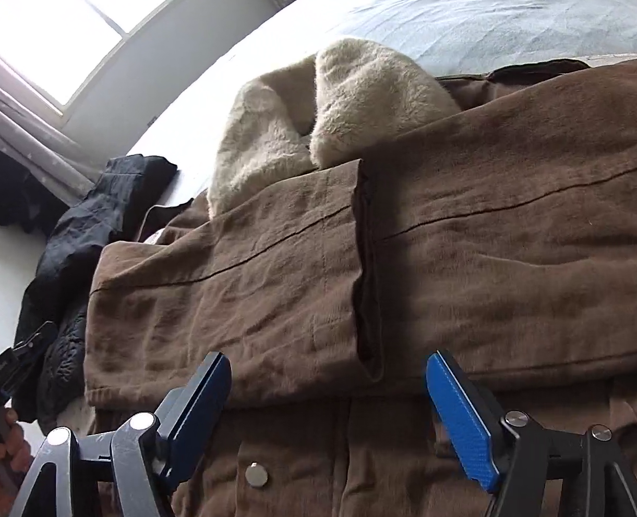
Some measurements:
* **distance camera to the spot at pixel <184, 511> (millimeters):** 169
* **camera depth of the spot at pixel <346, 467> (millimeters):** 142
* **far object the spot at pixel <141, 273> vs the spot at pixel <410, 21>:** spot at pixel <410, 21>
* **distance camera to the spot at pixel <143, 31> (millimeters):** 1465
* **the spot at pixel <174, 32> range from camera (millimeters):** 1579
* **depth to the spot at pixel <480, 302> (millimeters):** 146
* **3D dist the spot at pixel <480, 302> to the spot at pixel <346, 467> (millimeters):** 111
